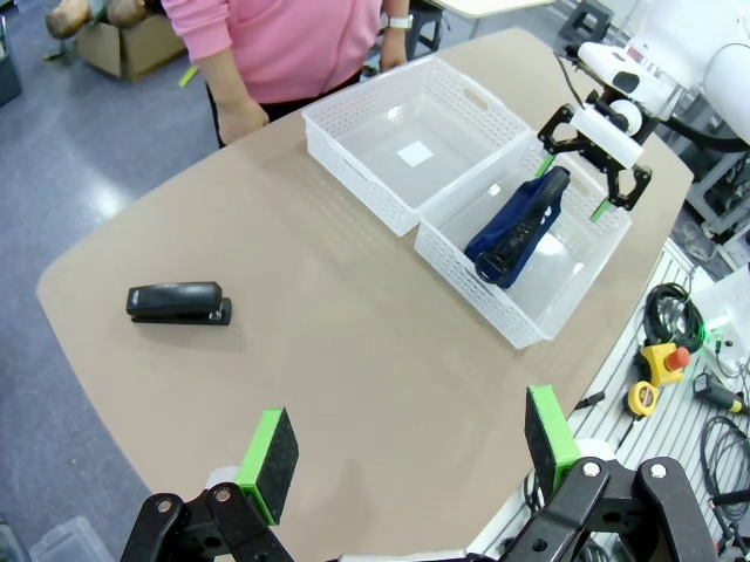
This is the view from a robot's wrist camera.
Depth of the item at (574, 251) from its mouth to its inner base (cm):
7.1 cm
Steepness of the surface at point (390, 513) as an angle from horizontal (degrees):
0 deg
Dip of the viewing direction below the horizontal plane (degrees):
61 deg
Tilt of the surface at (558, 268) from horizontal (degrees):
1 deg
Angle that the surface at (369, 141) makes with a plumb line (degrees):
89 deg
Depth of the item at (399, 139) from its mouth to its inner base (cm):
7.2 cm
